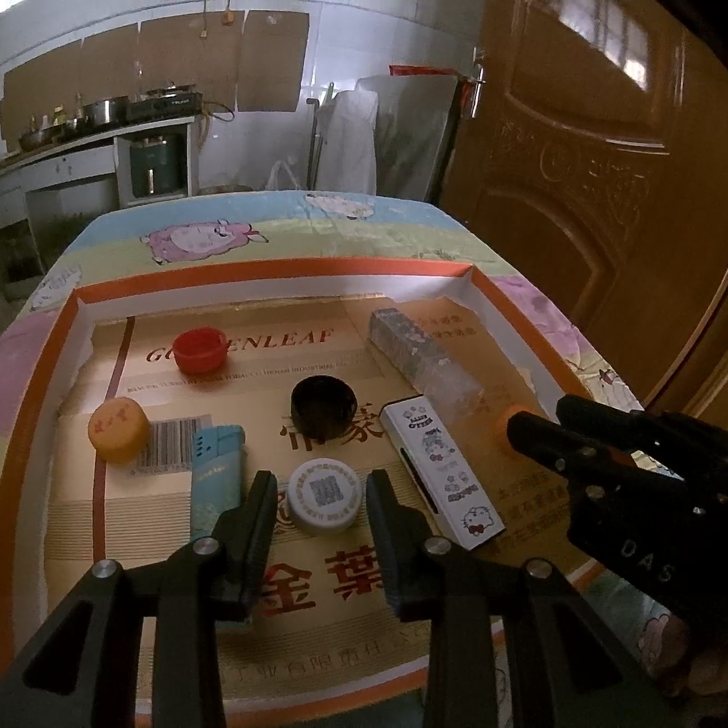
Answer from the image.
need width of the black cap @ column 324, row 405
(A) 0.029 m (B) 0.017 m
(A)
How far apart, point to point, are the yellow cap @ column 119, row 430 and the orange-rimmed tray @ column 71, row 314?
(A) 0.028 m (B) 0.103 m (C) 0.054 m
(B)
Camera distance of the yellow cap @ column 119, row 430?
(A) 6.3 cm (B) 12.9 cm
(B)
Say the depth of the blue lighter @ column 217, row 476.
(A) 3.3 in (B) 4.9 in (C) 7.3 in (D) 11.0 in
(B)
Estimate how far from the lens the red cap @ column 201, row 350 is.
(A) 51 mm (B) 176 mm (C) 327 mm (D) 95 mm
(B)
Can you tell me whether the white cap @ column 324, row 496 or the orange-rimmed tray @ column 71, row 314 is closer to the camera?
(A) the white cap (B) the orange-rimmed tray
(A)
